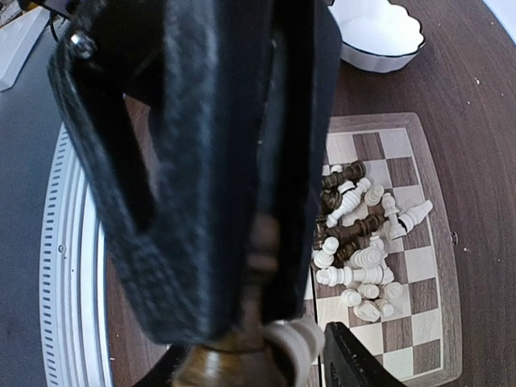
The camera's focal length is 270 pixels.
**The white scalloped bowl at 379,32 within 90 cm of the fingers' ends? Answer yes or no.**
yes

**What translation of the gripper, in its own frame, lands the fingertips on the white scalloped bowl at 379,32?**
right 16.5 cm; up 16.6 cm; forward 32.3 cm

